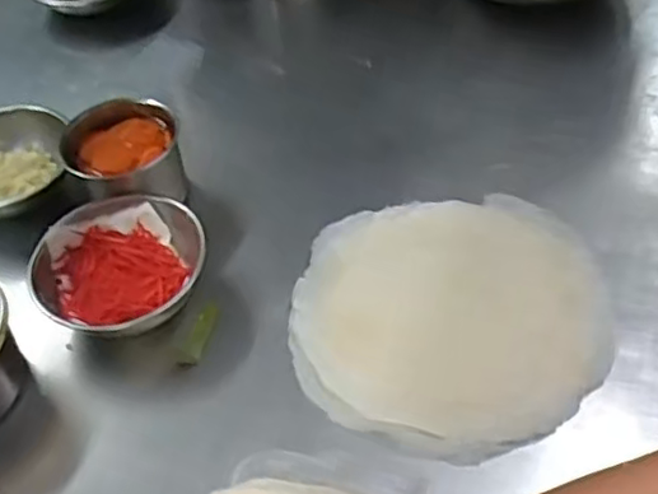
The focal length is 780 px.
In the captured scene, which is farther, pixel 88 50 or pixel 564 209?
pixel 88 50

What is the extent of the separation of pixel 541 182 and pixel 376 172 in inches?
6.65

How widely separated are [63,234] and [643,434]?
1.742ft

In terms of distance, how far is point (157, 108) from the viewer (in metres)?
0.801

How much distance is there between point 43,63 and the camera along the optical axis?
3.237 feet

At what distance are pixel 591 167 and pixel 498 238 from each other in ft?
0.492

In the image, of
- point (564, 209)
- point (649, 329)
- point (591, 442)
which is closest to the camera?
point (591, 442)

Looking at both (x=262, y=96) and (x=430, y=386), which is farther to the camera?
(x=262, y=96)

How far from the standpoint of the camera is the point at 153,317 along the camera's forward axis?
0.684 meters

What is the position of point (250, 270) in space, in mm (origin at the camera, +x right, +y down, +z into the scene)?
(-79, 23, 773)

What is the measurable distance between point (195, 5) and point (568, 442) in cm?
76.4

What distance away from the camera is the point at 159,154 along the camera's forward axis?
0.771 meters

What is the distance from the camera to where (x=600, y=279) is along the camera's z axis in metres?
0.720

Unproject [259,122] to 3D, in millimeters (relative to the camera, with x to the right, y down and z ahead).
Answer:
(-83, -146, 916)

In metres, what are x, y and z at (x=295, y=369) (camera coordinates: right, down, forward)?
(-0.029, 0.107, 0.675)

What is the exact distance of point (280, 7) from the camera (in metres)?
1.070

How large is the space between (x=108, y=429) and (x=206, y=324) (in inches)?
4.99

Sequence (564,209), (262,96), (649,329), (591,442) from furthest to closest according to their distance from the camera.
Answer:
(262,96), (564,209), (649,329), (591,442)

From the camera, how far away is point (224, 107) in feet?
3.050

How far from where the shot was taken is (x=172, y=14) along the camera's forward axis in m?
1.070

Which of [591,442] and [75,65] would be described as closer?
[591,442]

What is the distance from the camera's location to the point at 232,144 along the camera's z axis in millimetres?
881

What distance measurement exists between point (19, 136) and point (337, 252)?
38.4 cm
